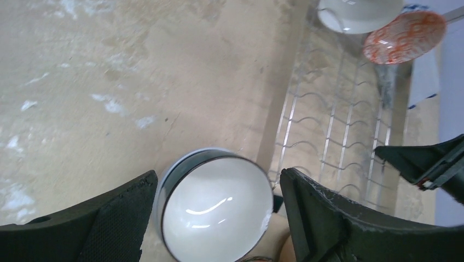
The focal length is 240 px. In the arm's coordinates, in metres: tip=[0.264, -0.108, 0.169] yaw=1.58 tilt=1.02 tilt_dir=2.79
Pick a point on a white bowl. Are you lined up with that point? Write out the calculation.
White bowl: pixel (355, 16)
Spot straight below the gripper: (189, 168)
Gap right in the picture ≈ 0.292 m
Gap up in the picture ≈ 0.244 m
Picture right, in the arm's axes = (cos(yaw), sin(yaw)) = (cos(1.58), sin(1.58)) = (-0.009, 1.000)
Picture up, in the arm's axes = (-sin(yaw), cos(yaw)) = (-1.000, -0.009)
Move = gap right × picture right + gap up × picture up = 0.292 × (-0.009, 1.000) + 0.244 × (-1.000, -0.009) = (-0.247, 0.290) m
New position = tip + move = (0.264, -0.108) + (-0.247, 0.290) = (0.017, 0.182) m
Distance to move = √((-0.247)² + 0.290²) = 0.381 m
Lined up (within 0.02 m)? 0.381 ≥ 0.02, so no
